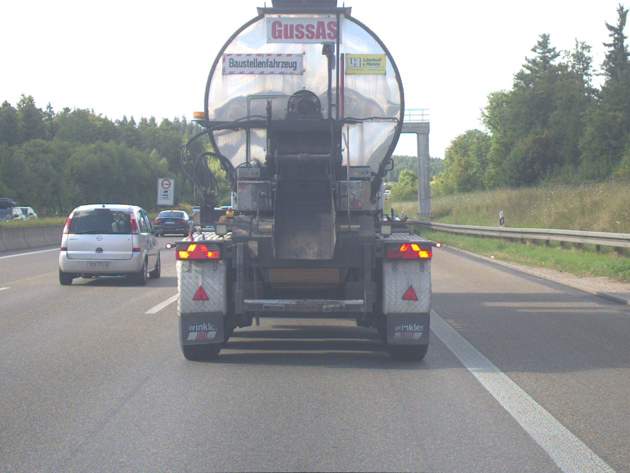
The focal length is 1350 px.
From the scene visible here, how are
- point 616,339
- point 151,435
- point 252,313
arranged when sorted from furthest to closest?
1. point 616,339
2. point 252,313
3. point 151,435

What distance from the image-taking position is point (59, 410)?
10.1m

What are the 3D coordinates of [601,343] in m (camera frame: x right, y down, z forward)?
(3.21, 1.19, 15.10)

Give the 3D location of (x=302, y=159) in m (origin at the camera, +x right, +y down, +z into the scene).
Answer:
(-0.12, -0.73, 12.99)

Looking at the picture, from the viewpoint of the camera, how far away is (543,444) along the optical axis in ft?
28.5

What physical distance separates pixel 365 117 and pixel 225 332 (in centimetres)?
253

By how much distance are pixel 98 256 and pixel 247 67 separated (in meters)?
12.6

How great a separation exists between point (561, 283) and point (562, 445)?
19588mm

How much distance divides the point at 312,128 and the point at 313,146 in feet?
0.74

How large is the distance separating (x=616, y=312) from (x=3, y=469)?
524 inches

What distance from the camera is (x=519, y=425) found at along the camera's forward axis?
9.42 meters

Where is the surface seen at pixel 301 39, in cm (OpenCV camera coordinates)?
(-13, -192, 1327)

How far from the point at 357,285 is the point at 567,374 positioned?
2196mm

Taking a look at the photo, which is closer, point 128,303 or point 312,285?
point 312,285

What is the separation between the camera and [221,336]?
41.3 ft

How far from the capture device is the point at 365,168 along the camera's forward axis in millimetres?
13265

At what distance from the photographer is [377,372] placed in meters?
12.5

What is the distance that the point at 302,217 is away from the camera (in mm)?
12884

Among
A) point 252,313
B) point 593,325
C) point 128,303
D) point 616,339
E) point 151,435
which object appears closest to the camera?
point 151,435

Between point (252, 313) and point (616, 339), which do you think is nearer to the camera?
point (252, 313)

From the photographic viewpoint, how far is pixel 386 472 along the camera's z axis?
7777 millimetres

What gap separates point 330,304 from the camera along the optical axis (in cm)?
1297

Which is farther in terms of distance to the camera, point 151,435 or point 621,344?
point 621,344
